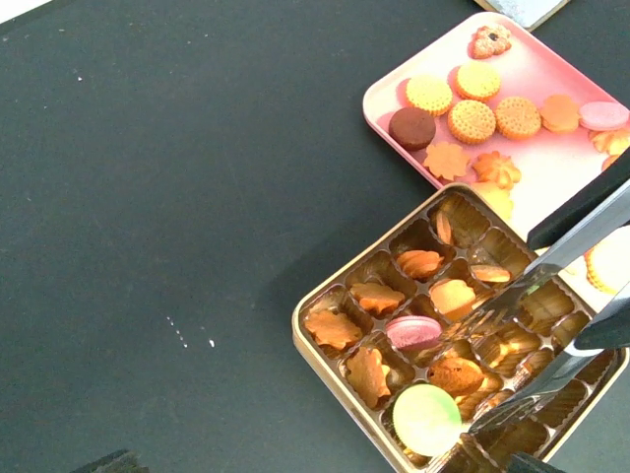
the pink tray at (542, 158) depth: 42 cm
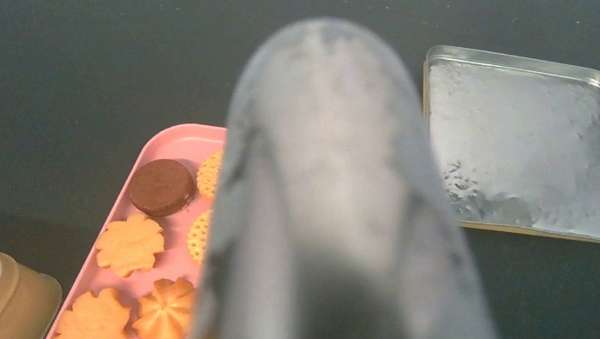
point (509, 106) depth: 33 cm
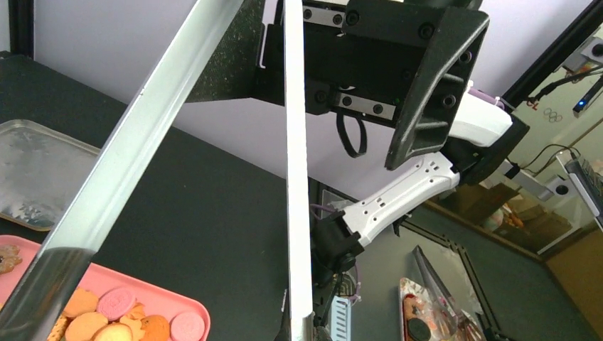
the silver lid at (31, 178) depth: 47 cm
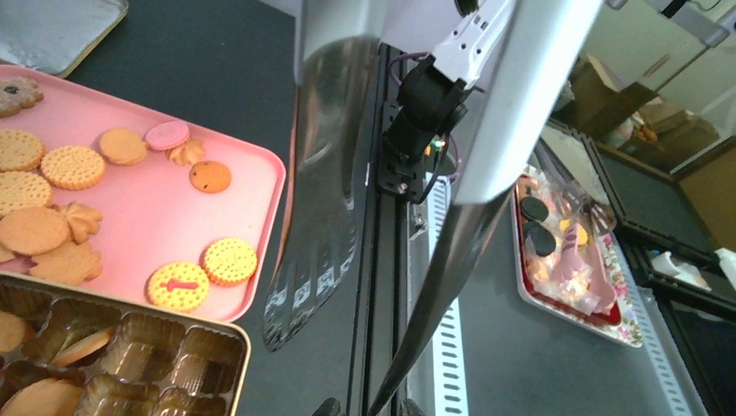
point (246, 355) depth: 27 cm
